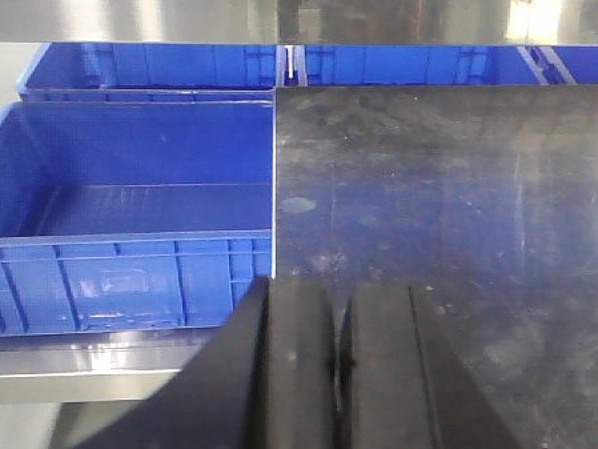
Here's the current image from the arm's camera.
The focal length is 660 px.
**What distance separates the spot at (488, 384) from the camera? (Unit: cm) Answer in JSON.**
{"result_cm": 34.4}

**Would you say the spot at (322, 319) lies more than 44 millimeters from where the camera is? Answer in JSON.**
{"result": true}

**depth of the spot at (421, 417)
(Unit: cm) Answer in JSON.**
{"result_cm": 8.2}

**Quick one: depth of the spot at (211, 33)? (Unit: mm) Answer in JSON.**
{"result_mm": 536}

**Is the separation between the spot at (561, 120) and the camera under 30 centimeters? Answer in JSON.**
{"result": false}

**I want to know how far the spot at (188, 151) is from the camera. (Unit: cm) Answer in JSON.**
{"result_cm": 110.1}

